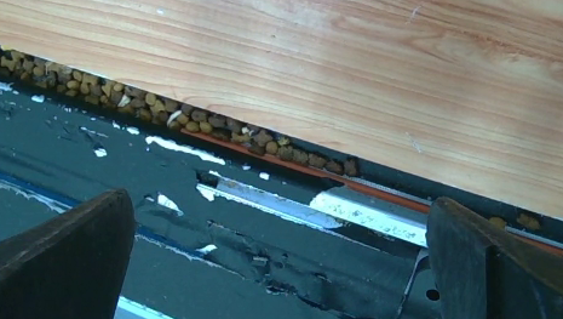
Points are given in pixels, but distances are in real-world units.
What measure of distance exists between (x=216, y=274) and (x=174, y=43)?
0.125 metres

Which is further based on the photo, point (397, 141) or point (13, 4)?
point (13, 4)

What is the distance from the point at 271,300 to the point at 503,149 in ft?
0.468

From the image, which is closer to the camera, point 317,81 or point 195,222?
point 317,81

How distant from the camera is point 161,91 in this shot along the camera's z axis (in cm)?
23.7

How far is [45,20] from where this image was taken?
0.803 ft

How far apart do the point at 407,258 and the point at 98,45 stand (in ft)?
0.559

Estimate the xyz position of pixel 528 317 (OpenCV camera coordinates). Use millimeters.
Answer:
(39, 25, 81)

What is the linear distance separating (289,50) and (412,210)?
86mm

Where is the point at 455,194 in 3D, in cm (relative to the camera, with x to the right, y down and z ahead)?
(7.3, 1.5, 21.4)

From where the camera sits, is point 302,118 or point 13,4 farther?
point 13,4

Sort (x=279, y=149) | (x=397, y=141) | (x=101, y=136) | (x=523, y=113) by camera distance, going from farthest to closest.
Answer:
1. (x=101, y=136)
2. (x=279, y=149)
3. (x=397, y=141)
4. (x=523, y=113)

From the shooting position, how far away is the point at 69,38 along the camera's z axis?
9.60 inches

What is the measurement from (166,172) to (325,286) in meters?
0.097

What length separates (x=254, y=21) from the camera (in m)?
0.205

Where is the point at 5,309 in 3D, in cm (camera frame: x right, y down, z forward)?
(-4.6, 2.5, 8.8)

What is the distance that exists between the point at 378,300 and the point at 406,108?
10.0cm

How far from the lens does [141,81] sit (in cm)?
24.0

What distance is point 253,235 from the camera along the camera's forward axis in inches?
10.20

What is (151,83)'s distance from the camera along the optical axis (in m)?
0.238

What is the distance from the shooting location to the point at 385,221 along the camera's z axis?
0.746 ft

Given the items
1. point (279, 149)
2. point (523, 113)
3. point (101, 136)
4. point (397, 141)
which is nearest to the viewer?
point (523, 113)

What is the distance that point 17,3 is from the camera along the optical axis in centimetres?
24.6
